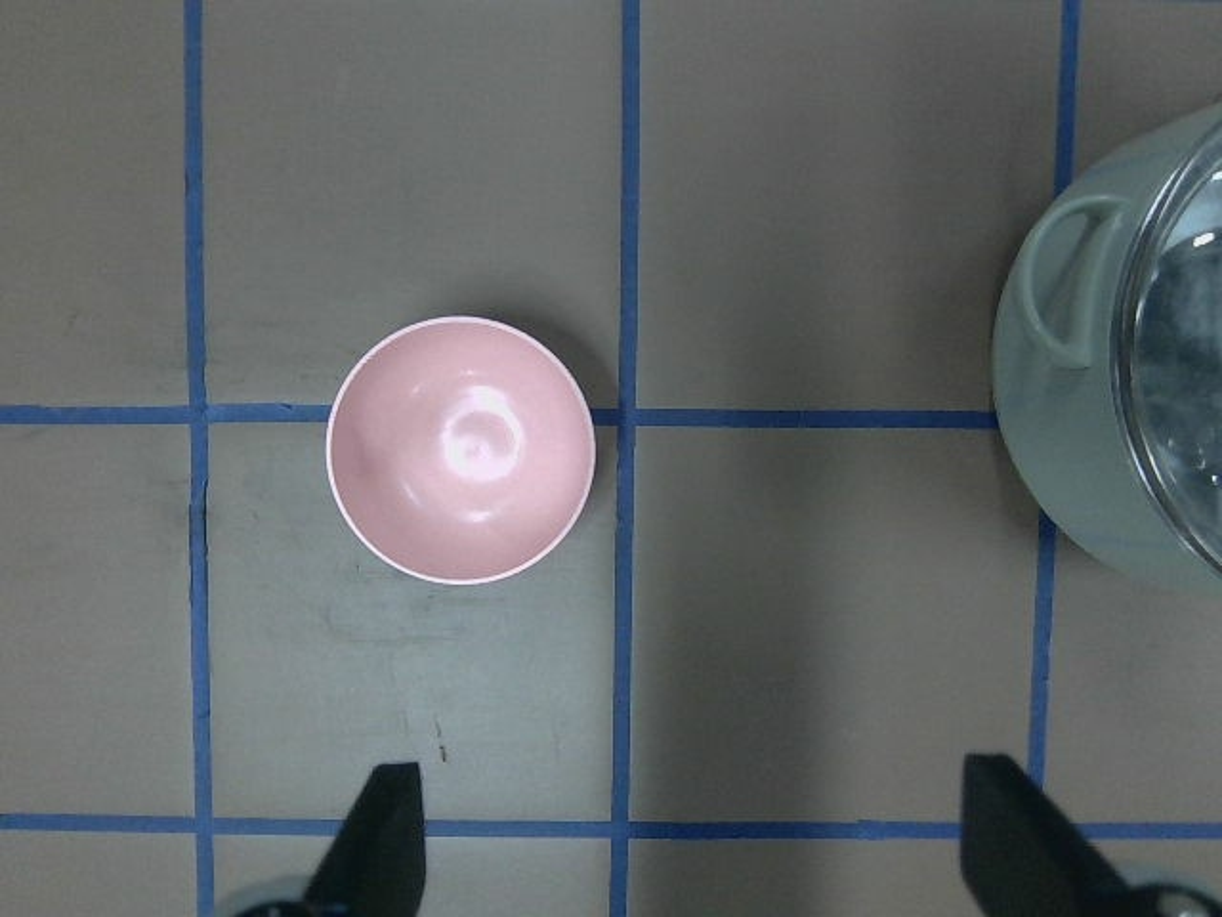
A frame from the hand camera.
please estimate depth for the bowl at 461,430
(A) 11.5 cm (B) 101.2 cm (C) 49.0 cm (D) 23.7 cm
C
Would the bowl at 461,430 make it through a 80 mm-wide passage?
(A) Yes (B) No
B
